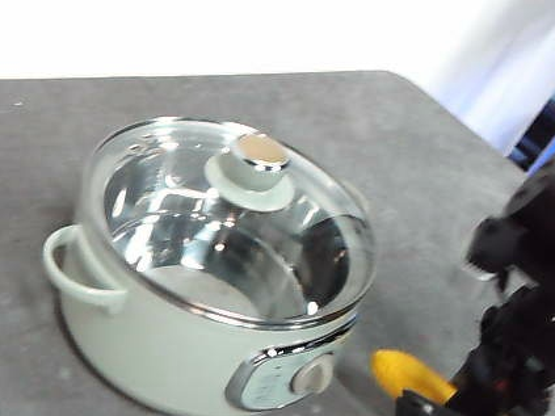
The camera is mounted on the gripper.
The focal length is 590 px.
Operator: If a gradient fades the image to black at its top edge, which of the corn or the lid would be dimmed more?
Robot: the lid
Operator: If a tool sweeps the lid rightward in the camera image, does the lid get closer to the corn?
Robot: yes
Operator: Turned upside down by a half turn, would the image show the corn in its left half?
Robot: yes
